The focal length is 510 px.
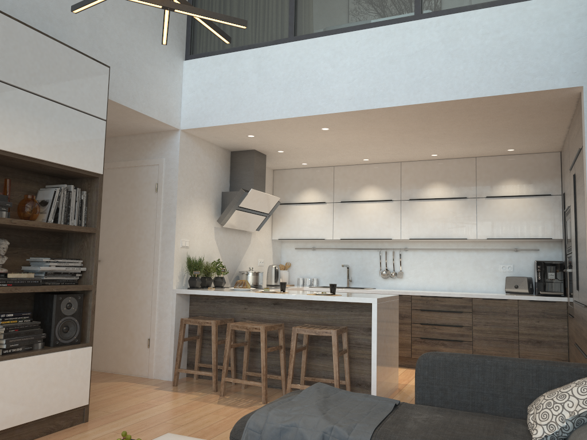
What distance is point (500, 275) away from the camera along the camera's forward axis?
5.90m

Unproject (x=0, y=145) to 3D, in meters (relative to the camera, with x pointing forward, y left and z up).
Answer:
(2.88, 1.66, 0.42)

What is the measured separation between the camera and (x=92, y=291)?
11.5ft

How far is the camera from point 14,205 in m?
3.31

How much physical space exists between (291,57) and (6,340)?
3.16 metres

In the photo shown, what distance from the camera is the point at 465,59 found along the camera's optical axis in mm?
3939

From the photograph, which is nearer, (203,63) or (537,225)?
(203,63)

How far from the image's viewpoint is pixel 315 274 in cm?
682

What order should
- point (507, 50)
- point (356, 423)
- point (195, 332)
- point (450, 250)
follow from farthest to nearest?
point (450, 250) > point (195, 332) > point (507, 50) > point (356, 423)

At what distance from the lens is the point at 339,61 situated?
4.37 metres

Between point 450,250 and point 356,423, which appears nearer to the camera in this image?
point 356,423

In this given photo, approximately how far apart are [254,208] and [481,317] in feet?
8.96

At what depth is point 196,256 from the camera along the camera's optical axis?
520 centimetres

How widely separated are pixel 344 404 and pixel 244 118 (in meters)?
3.01

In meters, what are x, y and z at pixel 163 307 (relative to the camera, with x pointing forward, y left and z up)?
(4.85, 1.24, -0.83)

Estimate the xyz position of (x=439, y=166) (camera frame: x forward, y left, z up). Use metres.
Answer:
(5.99, -1.72, 0.63)

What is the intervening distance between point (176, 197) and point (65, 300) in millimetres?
1788

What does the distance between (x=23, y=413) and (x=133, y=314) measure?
202 cm

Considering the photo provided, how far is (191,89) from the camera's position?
16.3ft

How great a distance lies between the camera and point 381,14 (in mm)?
4305

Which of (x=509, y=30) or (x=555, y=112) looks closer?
(x=509, y=30)

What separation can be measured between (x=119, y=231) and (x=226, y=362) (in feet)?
6.12

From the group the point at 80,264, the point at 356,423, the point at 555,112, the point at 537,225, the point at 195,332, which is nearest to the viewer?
the point at 356,423
